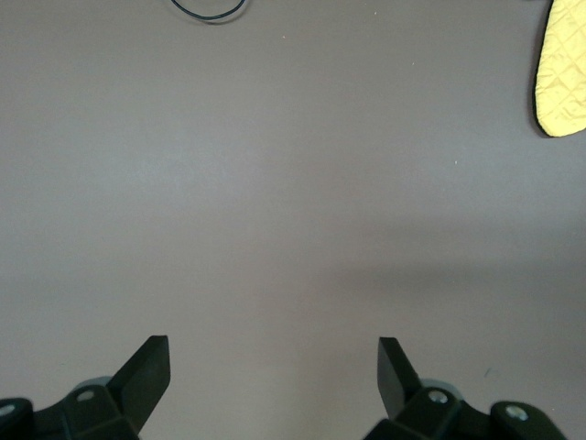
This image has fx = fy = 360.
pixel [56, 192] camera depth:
0.609 meters
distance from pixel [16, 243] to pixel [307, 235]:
0.508 meters
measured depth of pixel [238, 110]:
0.597 meters
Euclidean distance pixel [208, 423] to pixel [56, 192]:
0.488 meters
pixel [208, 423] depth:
0.640 meters
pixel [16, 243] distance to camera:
0.616 meters
